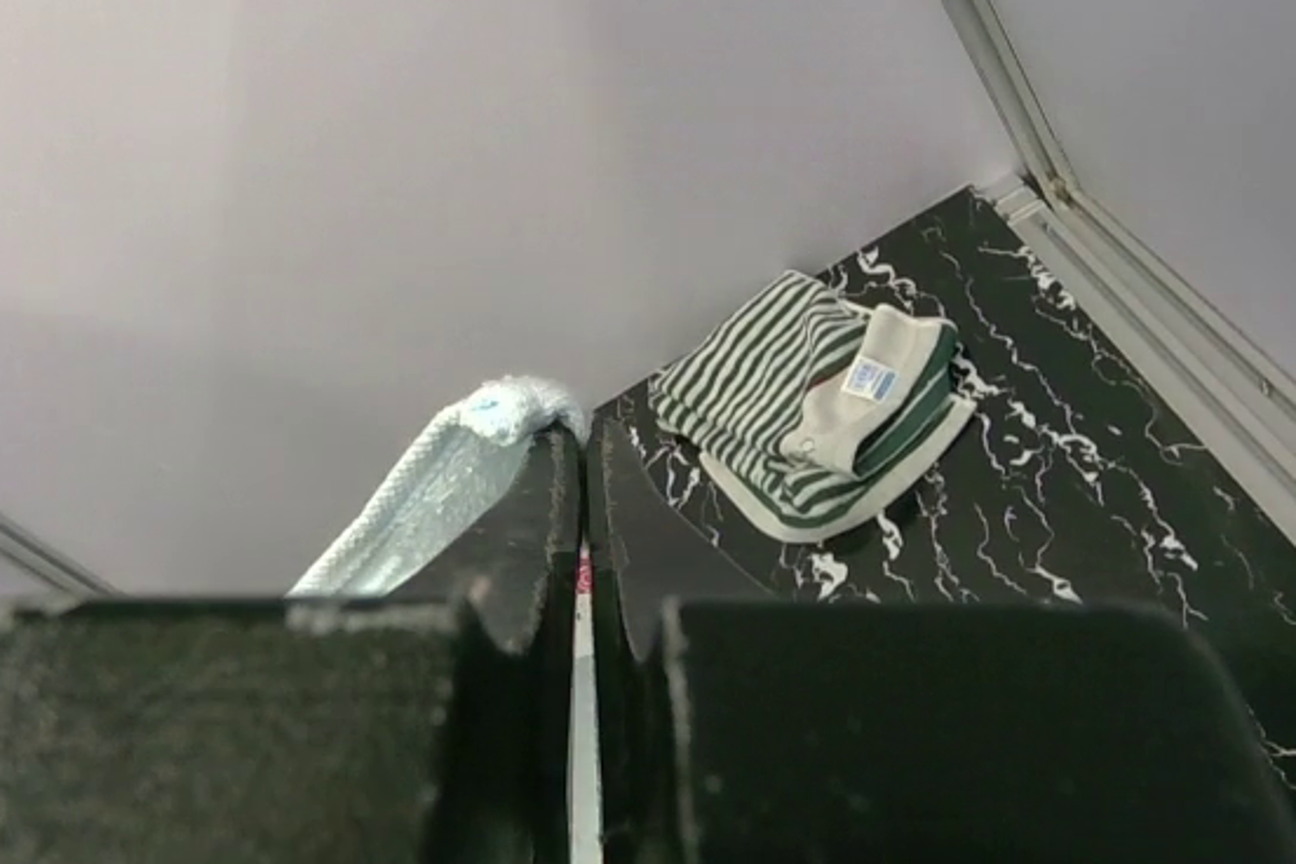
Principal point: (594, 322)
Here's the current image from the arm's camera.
[request] quick one: x, y, z of the small sewn label from the camera in inches? axes x right, y down, z forward.
[reply] (8.8, 1.9, 29.3)
